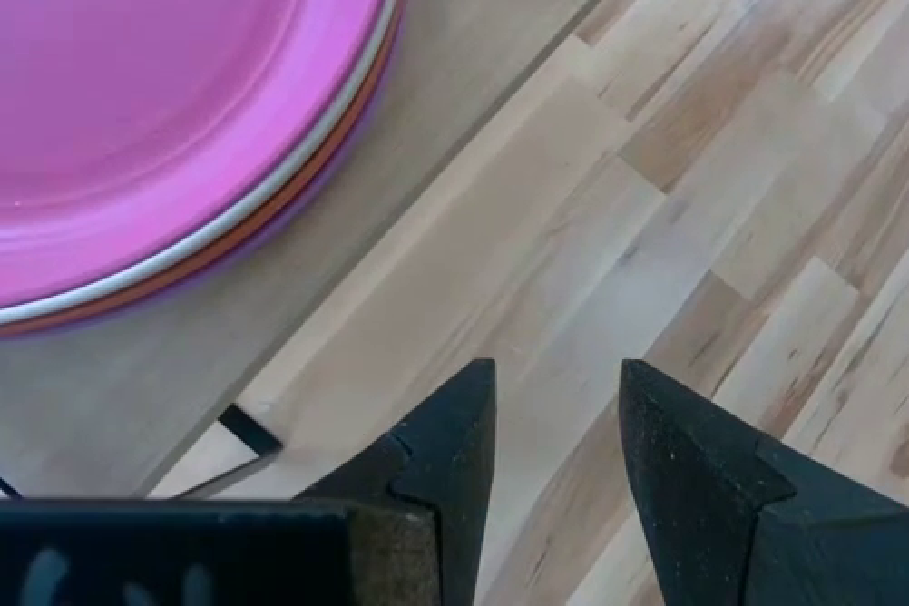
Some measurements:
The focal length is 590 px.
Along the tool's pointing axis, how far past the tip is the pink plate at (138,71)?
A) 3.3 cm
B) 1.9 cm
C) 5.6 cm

C)

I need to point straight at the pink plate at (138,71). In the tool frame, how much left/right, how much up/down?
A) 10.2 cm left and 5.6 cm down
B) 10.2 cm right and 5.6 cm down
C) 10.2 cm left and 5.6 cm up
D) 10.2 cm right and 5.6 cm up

C)

